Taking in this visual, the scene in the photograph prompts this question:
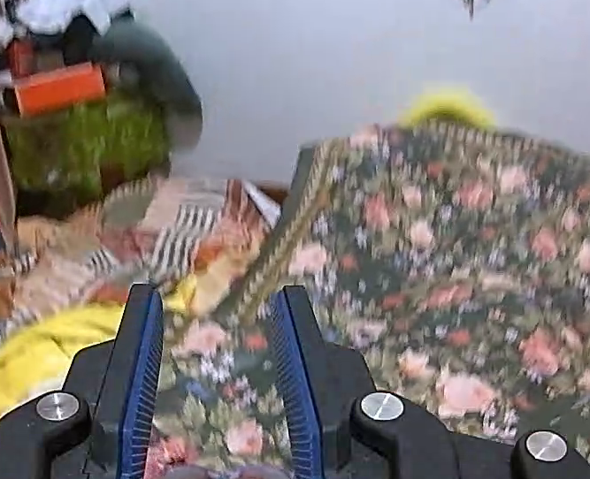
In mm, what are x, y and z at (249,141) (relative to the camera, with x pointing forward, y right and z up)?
(1919, -162, 347)

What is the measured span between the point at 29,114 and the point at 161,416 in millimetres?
1413

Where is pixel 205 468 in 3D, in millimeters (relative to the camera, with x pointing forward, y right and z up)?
(364, -58, -165)

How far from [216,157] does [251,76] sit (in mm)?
360

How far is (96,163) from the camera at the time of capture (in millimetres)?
1648

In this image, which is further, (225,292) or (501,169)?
(501,169)

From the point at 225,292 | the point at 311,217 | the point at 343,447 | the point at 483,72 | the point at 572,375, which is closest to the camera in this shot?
the point at 343,447

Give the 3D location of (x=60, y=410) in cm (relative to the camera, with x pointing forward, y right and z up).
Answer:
(7.5, -3.5, -2.7)

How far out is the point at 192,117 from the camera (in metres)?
1.959

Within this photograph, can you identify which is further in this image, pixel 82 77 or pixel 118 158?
pixel 118 158

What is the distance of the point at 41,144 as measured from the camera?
167.3cm

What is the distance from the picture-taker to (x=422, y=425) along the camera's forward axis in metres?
0.080

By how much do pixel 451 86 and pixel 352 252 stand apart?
100.4cm

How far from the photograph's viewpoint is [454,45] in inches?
58.67

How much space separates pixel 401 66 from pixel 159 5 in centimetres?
89.0

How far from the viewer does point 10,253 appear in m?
1.007

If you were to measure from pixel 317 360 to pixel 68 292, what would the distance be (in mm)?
910

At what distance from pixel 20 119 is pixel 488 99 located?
150.0 centimetres

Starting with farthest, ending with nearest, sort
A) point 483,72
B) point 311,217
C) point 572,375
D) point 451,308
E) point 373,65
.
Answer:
point 373,65
point 483,72
point 311,217
point 451,308
point 572,375

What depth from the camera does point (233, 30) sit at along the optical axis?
173.2cm

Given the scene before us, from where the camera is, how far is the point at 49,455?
0.068 meters

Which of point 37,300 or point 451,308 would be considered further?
point 37,300

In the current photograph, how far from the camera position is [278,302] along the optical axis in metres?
0.119
